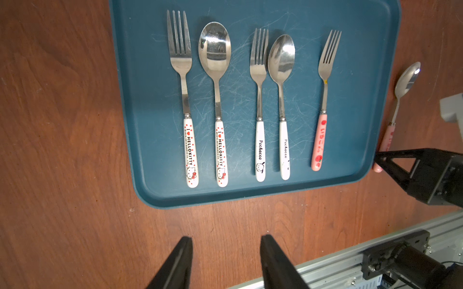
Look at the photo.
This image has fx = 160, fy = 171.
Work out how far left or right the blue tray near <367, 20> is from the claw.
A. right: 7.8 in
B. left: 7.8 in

A

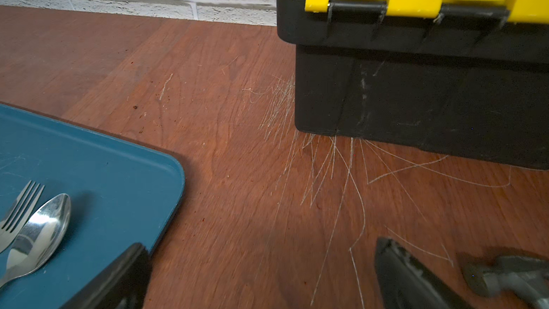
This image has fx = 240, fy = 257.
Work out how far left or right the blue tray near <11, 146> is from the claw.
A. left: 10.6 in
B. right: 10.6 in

A

